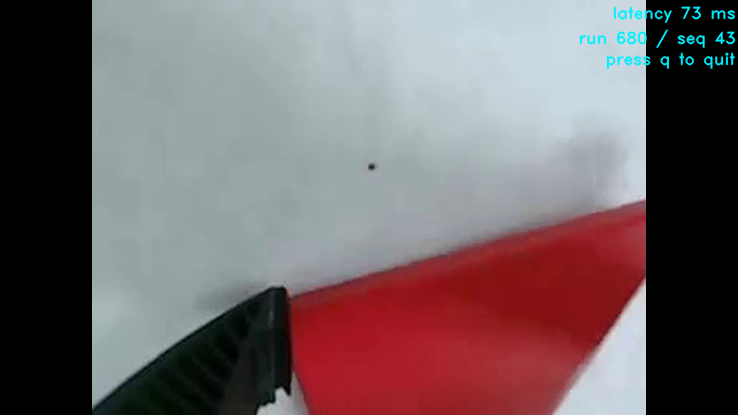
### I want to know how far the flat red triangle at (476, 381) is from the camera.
13.1 cm

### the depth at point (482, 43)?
11.8 cm

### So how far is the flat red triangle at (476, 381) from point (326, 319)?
3.1 cm

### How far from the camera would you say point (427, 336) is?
12.7 cm

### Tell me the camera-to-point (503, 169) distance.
12.4 cm

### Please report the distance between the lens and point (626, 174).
12.7 cm

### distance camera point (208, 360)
10.8 cm

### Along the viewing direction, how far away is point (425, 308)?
12.6 cm

